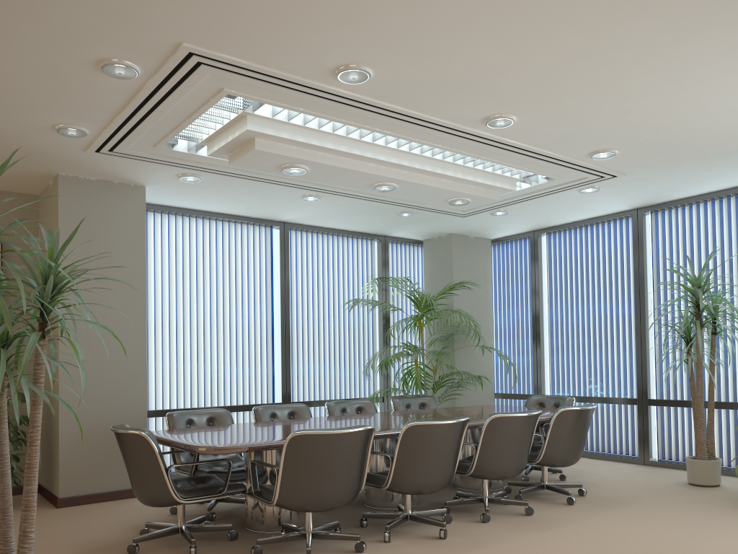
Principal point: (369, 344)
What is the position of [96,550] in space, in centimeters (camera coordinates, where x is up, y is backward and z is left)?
(-142, -438, 188)

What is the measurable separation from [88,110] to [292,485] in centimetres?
292

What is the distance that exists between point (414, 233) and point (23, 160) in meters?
4.93

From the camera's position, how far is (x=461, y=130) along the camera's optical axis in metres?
4.86

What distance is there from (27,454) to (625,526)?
13.6 ft

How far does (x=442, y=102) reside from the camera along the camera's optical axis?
14.3 feet

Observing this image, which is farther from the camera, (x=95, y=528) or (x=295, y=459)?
(x=95, y=528)

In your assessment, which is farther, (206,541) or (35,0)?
(206,541)

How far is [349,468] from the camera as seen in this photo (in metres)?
4.10

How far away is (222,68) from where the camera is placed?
3.80 m

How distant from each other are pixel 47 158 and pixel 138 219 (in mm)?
1027

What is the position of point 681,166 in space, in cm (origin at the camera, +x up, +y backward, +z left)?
(166, -594, -292)

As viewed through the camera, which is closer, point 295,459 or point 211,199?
point 295,459

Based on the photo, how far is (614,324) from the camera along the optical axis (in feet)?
26.0

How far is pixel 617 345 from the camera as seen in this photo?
7932mm

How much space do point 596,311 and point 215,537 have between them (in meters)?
5.62

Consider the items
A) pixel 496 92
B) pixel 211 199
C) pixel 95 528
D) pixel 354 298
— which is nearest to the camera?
pixel 496 92

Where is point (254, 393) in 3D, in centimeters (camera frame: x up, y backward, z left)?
(-60, -782, 141)

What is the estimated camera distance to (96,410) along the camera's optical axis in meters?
5.95

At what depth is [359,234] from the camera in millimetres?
8682

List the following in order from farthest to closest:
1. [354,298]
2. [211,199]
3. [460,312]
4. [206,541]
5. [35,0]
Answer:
1. [354,298]
2. [460,312]
3. [211,199]
4. [206,541]
5. [35,0]

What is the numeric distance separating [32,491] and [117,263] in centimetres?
424

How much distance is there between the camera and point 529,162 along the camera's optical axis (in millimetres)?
5734
